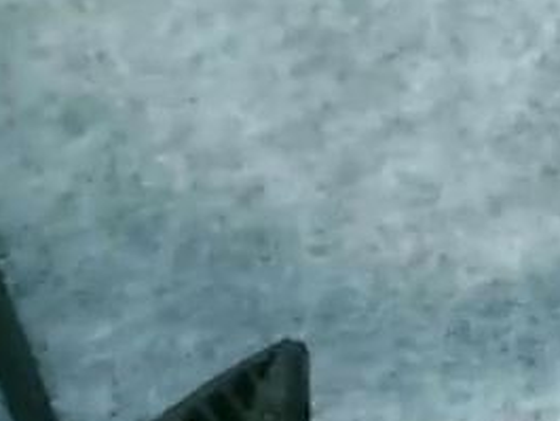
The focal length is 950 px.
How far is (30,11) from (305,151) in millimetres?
42

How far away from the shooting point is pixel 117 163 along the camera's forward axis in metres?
0.14

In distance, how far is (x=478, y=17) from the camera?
0.13 m

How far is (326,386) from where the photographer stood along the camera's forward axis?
13.8cm

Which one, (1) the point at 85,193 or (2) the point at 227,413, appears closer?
(2) the point at 227,413

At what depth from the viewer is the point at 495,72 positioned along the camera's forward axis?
0.13 m

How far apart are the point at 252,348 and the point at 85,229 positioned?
0.03 meters

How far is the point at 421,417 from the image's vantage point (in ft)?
0.45

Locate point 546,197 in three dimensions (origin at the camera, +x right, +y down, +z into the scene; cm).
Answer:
(3.8, -0.2, 13.3)

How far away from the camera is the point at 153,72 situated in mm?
137

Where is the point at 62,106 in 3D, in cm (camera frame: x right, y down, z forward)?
(-3.0, -1.5, 13.8)

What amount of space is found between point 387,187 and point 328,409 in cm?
3.3

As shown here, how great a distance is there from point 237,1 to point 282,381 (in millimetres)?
54

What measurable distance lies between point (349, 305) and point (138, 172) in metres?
0.04

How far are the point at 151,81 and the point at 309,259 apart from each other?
0.110 ft

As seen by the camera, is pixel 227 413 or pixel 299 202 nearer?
pixel 227 413

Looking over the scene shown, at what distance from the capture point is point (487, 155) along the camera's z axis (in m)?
0.13

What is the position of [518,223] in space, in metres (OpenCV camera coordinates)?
(0.034, 0.002, 0.134)

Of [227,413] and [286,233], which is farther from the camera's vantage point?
[286,233]

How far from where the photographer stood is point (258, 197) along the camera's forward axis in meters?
0.14

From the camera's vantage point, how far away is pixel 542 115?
132 mm
